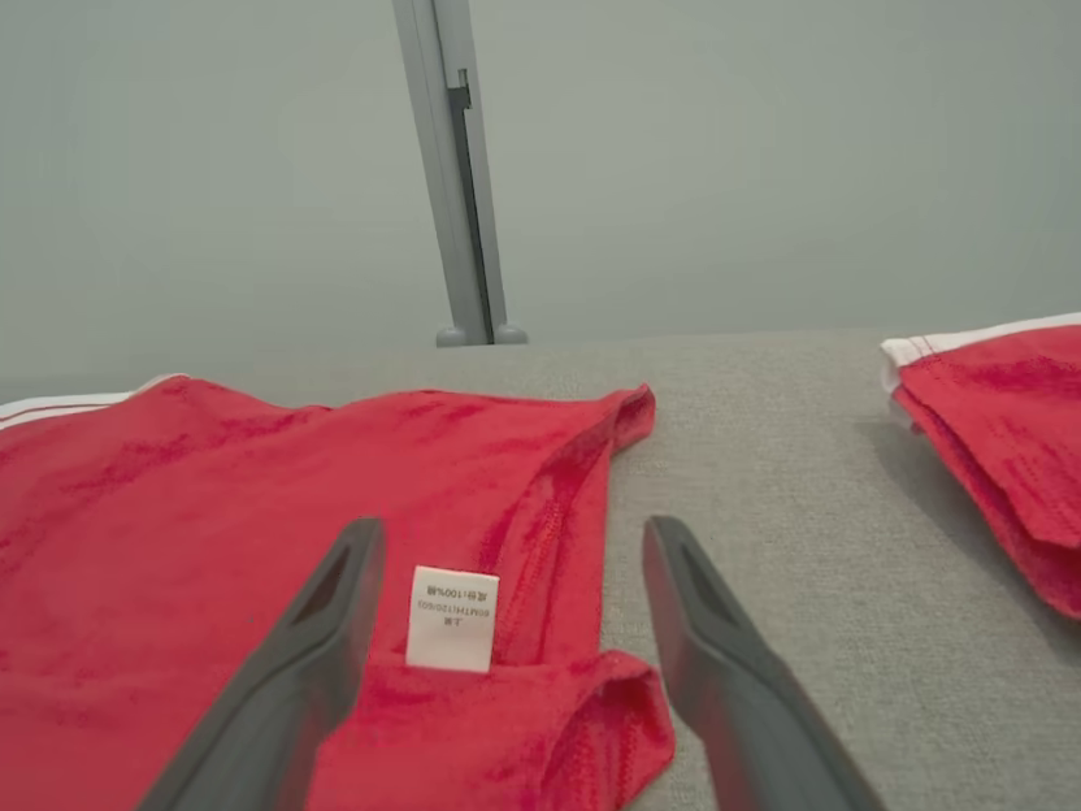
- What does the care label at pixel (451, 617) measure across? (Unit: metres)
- About 0.025 m
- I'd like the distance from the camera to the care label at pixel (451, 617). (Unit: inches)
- About 7.5 in
